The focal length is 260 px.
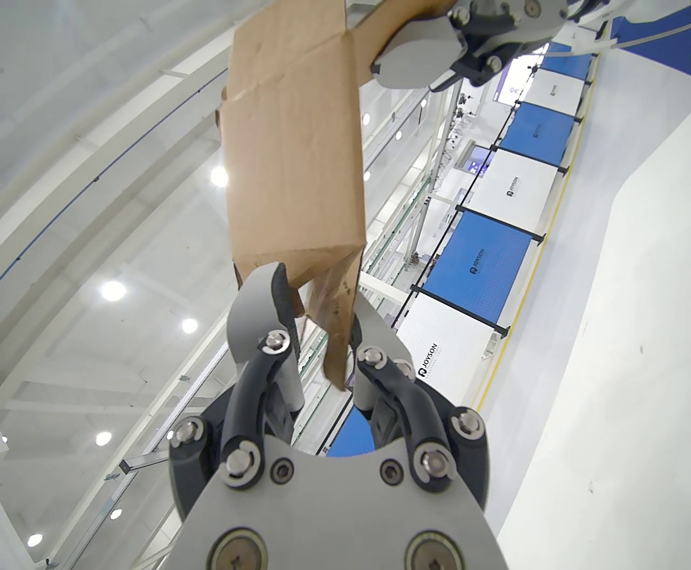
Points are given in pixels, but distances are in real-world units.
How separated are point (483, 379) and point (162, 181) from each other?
6.272 metres

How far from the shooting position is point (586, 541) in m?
0.216

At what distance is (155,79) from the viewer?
420.6cm

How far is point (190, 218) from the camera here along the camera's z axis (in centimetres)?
525.6

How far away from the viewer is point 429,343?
2.755 meters

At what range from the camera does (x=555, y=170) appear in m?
3.417

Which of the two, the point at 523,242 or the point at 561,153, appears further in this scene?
the point at 561,153

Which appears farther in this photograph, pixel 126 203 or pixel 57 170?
pixel 126 203

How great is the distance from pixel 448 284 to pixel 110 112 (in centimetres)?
582.1

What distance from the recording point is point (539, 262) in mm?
2790

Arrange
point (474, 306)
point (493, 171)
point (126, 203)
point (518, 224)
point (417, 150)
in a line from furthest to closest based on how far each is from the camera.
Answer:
1. point (417, 150)
2. point (126, 203)
3. point (493, 171)
4. point (518, 224)
5. point (474, 306)

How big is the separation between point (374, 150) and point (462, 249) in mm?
3308

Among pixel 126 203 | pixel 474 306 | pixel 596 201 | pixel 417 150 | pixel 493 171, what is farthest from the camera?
pixel 417 150

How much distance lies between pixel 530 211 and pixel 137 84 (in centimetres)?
643.3

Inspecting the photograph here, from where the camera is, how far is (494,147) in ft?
12.429

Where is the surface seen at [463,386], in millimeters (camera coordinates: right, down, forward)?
(1266, 946, 2538)

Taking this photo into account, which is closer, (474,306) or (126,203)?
(474,306)

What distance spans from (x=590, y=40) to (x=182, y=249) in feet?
29.692

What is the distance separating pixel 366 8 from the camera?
226.92 inches

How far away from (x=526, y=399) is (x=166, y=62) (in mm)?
6924

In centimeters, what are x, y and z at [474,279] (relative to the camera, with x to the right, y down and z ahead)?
(161.3, -14.5, 298.1)

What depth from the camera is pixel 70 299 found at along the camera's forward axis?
4178 millimetres

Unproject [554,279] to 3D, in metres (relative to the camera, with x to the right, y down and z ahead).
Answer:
(1.922, -0.110, 2.200)
